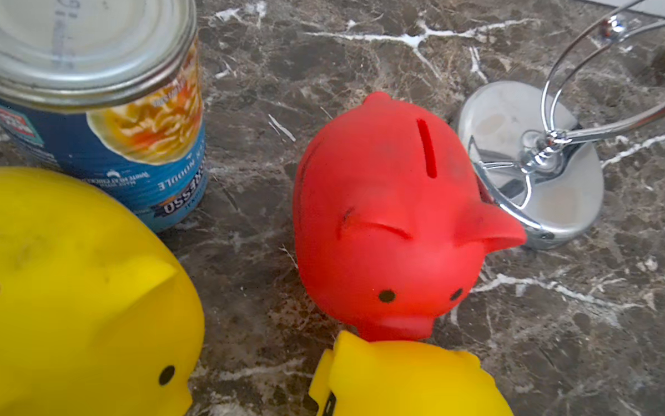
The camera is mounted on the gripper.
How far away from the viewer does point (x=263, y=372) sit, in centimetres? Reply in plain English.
20.8 cm.
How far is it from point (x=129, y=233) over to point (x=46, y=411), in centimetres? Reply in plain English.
My estimate is 5.8 cm.
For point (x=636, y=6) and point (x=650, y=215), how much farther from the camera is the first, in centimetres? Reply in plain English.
About 17.7 cm further away.
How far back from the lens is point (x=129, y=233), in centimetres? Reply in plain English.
Estimated at 13.9 cm.
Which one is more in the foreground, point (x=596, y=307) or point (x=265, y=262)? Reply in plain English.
Point (x=265, y=262) is nearer.
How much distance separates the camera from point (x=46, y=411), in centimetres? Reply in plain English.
I'd say 10.5 cm.
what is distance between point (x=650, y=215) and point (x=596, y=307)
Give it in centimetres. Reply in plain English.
Around 13.4 cm.
